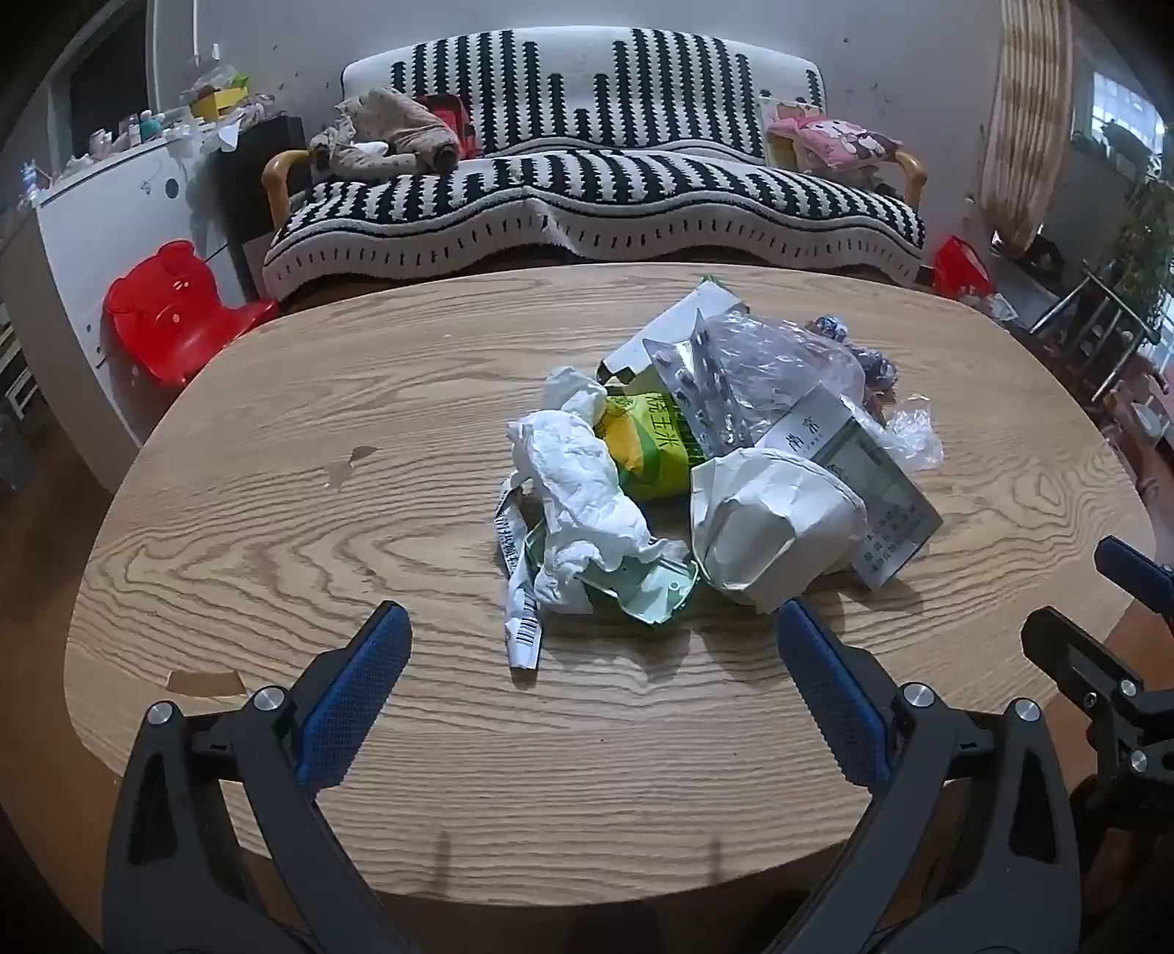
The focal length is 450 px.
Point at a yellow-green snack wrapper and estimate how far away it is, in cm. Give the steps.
Position in the image: (650, 448)
Edge pixels: (625, 394), (675, 495)
Apparent size = sqrt((675 - 625)^2 + (495 - 394)^2) = 113 px
Physical size: about 5.9 cm
Depth = focal length * physical size / apparent size = 450 * 5.9 / 113 = 23.5 cm
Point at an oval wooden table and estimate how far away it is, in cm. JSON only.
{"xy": [294, 529], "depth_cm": 23.4}
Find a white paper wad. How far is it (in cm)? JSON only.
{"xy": [771, 522], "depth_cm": 16.7}
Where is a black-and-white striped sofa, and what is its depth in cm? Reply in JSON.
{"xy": [588, 184], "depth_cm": 77.5}
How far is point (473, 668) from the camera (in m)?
0.18
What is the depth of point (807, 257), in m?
0.87
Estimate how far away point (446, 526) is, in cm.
23.9
